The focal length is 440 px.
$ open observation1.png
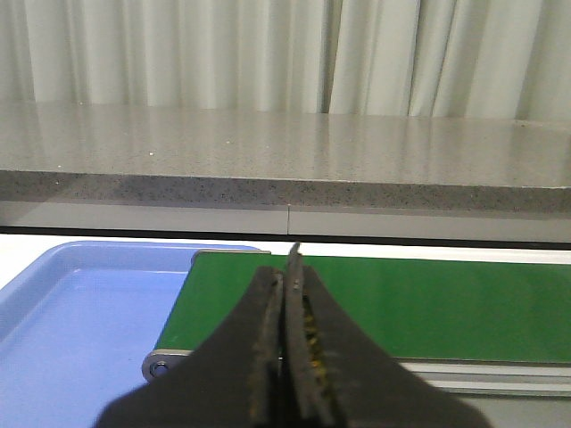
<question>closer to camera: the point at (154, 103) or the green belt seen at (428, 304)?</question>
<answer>The green belt seen at (428, 304)</answer>
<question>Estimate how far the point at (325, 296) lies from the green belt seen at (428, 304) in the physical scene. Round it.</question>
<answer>0.31 m</answer>
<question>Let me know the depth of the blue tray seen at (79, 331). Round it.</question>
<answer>0.42 m</answer>
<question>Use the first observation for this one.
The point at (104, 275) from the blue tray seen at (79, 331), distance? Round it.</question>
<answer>0.11 m</answer>
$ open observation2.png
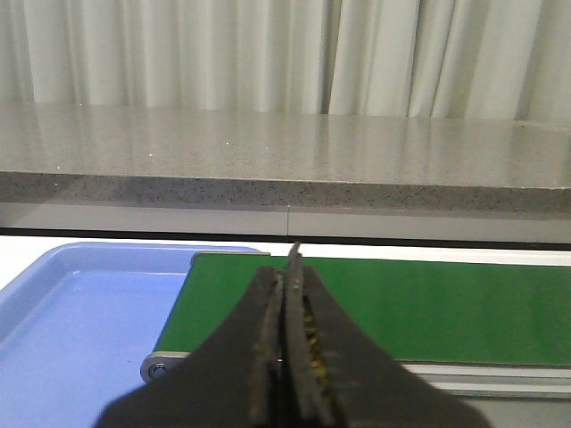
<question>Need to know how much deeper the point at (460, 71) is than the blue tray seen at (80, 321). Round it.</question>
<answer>0.75 m</answer>
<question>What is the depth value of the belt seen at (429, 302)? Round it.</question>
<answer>0.38 m</answer>
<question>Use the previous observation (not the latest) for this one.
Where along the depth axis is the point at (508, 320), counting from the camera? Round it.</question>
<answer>0.35 m</answer>
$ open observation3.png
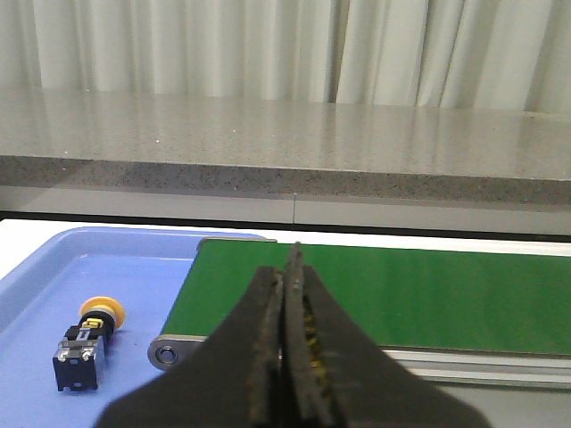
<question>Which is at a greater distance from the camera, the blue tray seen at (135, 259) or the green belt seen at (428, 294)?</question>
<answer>The blue tray</answer>
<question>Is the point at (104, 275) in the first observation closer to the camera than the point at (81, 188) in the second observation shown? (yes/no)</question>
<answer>Yes</answer>
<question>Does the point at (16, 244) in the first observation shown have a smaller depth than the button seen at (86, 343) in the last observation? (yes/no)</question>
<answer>No</answer>
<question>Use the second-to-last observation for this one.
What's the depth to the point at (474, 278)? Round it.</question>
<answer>0.41 m</answer>
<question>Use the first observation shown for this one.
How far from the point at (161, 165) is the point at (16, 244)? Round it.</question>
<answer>0.22 m</answer>
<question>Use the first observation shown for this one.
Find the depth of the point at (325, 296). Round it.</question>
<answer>0.10 m</answer>
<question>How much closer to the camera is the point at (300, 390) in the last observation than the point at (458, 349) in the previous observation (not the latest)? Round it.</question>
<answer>0.25 m</answer>
